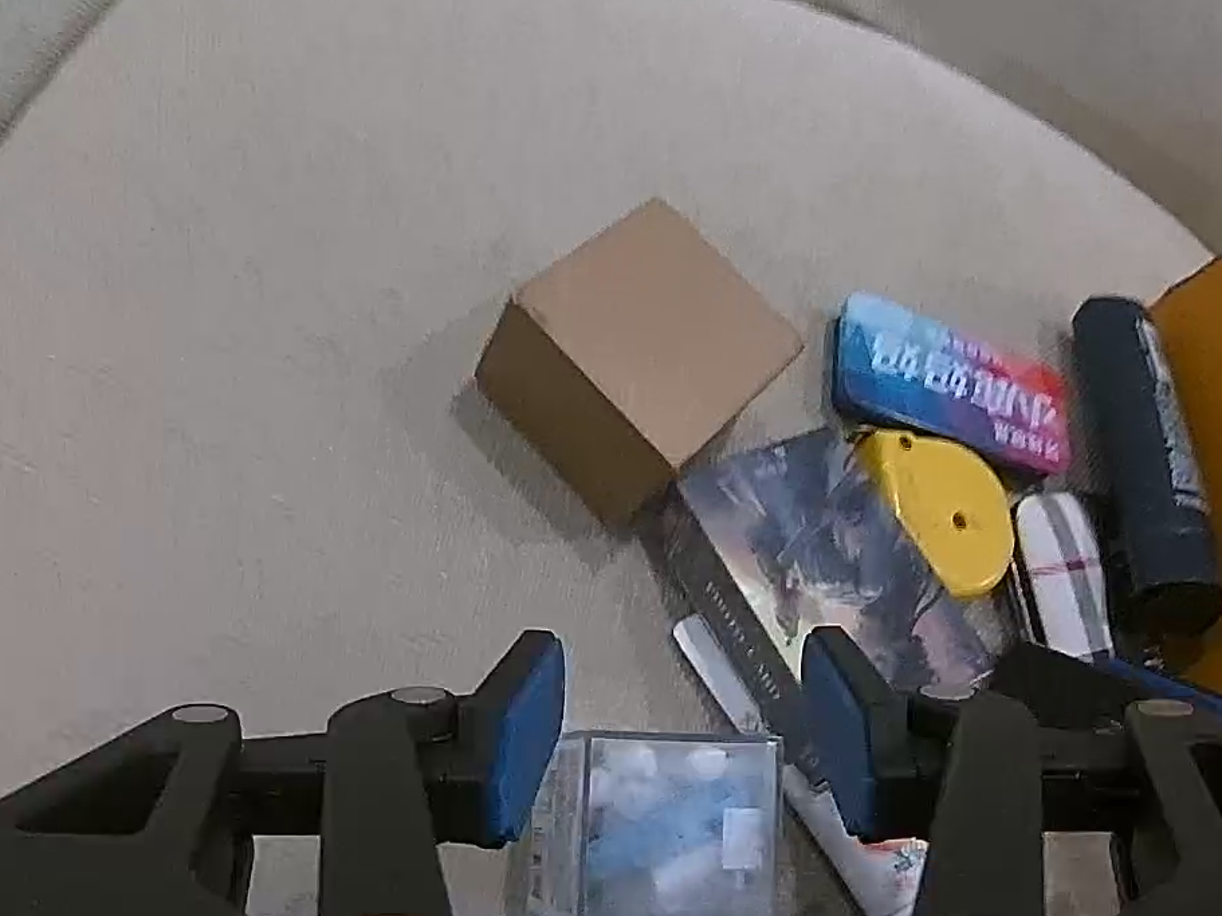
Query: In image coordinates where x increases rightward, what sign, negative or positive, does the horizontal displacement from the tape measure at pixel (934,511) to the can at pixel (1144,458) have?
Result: positive
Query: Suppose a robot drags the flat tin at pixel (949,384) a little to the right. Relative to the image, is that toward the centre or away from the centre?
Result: away from the centre
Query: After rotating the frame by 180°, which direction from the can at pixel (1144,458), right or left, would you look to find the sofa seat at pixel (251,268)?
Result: right
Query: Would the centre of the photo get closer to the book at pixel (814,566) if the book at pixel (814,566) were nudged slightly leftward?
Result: yes
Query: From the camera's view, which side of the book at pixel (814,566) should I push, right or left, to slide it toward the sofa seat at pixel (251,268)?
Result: right
